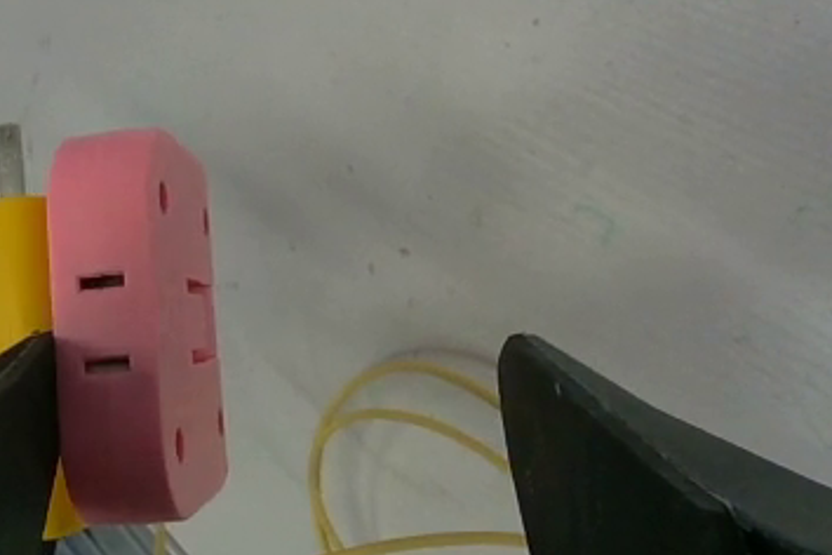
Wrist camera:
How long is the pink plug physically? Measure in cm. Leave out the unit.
6.2
